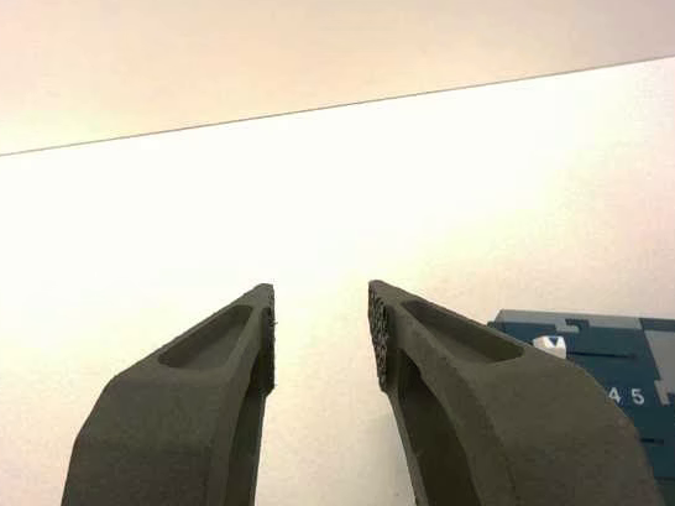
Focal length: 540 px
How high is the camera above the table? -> 41.5 cm
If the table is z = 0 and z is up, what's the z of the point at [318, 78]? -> 4.1 cm
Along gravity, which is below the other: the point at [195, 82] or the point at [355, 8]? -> the point at [195, 82]
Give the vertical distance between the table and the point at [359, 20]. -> 10.4 cm
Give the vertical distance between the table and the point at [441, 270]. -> 0.0 cm
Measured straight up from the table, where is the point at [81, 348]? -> 0.0 cm
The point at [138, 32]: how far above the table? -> 12.0 cm
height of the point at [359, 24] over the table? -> 10.0 cm
